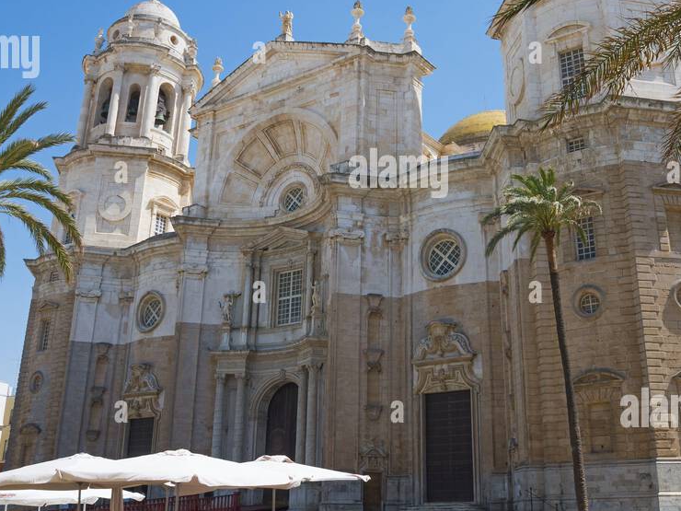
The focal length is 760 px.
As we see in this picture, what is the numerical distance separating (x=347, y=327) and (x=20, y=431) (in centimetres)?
1969

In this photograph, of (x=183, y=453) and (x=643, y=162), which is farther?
(x=643, y=162)

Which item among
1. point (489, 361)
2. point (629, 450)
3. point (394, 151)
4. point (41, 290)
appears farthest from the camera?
point (41, 290)

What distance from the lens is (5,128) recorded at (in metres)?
20.6

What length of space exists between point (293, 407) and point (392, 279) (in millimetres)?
7922

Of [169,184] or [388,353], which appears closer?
[388,353]

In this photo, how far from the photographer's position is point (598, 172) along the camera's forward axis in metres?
25.9

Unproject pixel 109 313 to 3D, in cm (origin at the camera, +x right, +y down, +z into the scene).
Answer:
(-1221, 303, 4180)

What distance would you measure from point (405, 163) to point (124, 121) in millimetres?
19707

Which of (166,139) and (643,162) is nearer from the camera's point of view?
(643,162)

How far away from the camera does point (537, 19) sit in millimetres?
30154

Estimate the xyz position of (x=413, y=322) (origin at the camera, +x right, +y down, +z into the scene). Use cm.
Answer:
(305, 276, 3159)

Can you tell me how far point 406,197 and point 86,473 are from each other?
20.8 metres

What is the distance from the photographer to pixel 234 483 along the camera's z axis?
1531 cm

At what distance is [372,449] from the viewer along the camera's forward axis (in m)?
29.9

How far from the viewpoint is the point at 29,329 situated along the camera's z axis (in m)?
43.6

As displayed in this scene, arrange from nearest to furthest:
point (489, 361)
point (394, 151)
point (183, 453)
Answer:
point (183, 453) → point (489, 361) → point (394, 151)

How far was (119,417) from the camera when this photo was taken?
39490mm

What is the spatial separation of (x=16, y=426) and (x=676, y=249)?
3333 centimetres

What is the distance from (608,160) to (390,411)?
12.9 m

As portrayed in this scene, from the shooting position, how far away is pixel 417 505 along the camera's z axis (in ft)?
95.7

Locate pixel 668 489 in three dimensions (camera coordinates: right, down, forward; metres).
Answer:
(9.72, 6.92, 22.31)

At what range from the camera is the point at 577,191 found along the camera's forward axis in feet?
85.7
